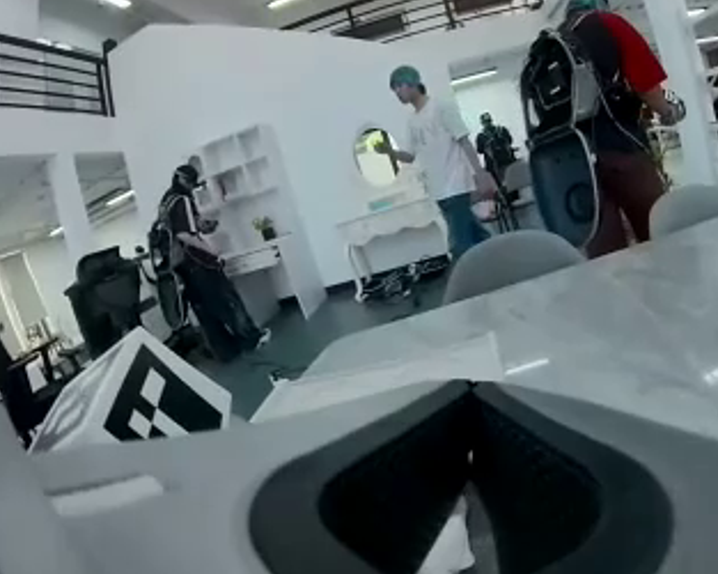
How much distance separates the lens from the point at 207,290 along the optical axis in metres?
2.90

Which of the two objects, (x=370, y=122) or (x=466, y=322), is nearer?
(x=466, y=322)

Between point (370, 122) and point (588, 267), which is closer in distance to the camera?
point (588, 267)

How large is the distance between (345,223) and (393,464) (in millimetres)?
3200

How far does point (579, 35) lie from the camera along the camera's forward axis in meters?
0.85

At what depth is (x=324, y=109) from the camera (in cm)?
318.1

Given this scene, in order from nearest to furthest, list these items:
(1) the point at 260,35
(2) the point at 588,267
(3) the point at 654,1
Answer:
1. (2) the point at 588,267
2. (3) the point at 654,1
3. (1) the point at 260,35

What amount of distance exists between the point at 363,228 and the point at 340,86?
1408 mm

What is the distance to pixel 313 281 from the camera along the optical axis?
3.60m

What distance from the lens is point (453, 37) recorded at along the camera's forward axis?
11.688 feet

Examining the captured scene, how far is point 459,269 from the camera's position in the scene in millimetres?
707

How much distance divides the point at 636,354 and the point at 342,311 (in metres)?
2.95

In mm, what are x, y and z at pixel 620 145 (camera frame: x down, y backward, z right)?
(-484, -910, 900)

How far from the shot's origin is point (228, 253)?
12.469 feet

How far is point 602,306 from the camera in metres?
0.41

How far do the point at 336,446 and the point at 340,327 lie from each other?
2826 millimetres

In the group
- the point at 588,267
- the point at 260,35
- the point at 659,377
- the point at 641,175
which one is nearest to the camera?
the point at 659,377

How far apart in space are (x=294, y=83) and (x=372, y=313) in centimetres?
231.5

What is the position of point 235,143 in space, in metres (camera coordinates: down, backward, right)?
(-1.355, -3.385, -1.293)

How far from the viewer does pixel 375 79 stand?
2996mm

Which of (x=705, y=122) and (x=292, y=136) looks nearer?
(x=705, y=122)

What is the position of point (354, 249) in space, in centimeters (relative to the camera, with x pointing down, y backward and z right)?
(-35.0, -333.0, -4.9)

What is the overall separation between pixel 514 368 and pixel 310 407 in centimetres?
23.1
